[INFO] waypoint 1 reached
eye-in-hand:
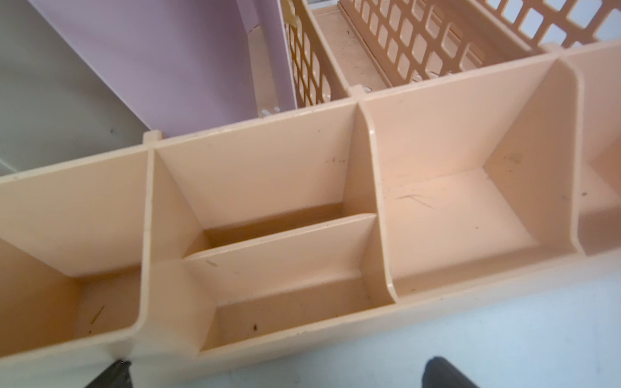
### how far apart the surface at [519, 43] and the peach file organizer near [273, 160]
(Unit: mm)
122

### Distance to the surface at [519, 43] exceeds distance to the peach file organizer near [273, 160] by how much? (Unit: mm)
27

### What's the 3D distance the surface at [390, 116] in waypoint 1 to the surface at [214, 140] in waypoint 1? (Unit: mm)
68

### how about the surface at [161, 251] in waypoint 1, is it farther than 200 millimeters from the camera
No.

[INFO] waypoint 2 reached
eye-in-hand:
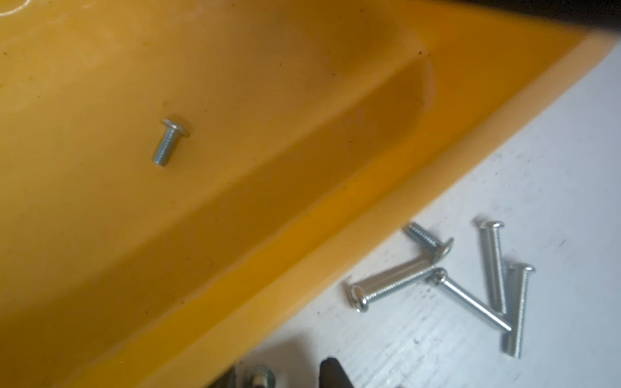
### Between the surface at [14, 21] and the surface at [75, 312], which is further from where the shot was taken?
surface at [14, 21]

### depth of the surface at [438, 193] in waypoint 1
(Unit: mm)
167

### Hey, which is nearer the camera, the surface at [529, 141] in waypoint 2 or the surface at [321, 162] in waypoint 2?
surface at [321, 162] in waypoint 2

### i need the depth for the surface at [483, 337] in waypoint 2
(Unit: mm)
116

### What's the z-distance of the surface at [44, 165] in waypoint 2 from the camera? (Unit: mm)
101

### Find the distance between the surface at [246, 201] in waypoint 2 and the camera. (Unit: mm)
111

